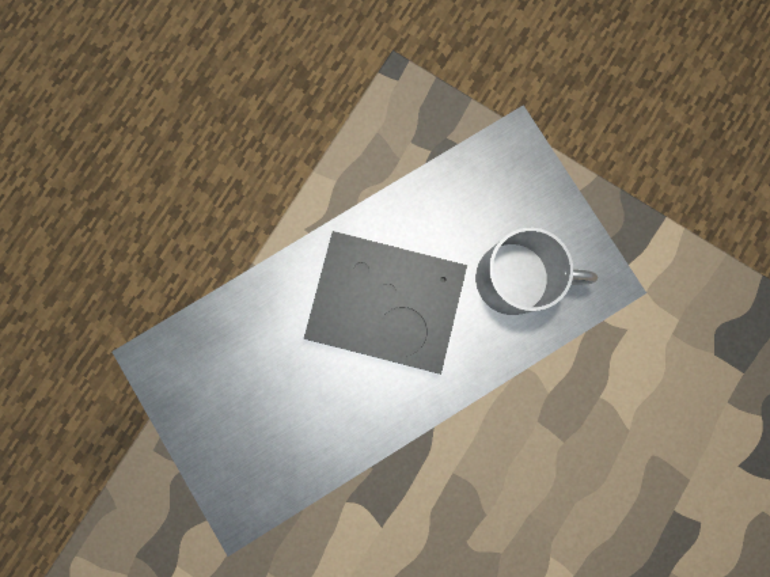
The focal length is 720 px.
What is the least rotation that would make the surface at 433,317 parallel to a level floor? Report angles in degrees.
1
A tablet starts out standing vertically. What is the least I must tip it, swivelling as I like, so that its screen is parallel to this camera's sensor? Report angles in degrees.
85
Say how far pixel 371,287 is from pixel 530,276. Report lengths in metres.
0.181
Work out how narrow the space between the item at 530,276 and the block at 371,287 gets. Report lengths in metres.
0.013
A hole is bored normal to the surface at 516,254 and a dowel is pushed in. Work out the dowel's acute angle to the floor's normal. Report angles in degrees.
0
